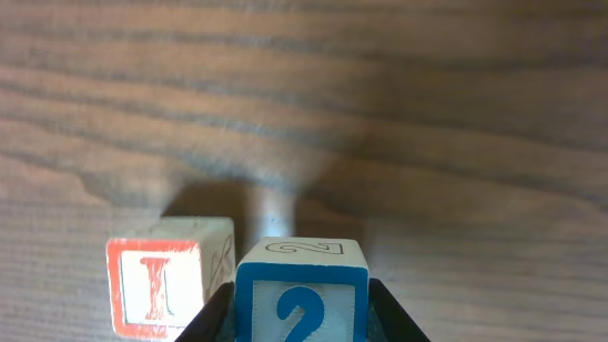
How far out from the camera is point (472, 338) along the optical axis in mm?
122

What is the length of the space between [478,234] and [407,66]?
6.0cm

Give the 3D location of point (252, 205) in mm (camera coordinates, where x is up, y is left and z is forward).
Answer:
(-13, 19, 128)

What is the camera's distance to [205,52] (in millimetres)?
126

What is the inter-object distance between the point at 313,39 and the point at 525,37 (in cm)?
6.5

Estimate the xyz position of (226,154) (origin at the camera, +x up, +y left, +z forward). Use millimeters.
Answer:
(6, 28, 128)

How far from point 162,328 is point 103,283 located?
0.052 meters

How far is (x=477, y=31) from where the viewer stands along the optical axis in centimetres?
11.4

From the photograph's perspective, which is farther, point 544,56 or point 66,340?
point 66,340

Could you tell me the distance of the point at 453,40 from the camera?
0.377 feet

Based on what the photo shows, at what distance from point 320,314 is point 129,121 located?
0.330 feet

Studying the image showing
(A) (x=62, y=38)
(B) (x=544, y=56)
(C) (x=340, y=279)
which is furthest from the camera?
(A) (x=62, y=38)

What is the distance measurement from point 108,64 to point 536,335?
0.579 ft

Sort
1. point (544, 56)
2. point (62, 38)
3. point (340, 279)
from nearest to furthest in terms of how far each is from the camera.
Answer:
point (340, 279)
point (544, 56)
point (62, 38)

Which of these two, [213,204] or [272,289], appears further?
[213,204]

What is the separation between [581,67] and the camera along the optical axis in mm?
111

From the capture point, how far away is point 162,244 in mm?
102

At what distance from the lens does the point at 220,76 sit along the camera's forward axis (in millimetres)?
126

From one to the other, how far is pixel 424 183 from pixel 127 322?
0.102 meters

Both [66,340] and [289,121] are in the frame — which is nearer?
[289,121]

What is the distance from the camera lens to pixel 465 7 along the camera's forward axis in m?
0.114

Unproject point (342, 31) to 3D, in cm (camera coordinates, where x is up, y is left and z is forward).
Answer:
(4.6, -1.2, 11.9)

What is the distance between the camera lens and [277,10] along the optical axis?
121 millimetres
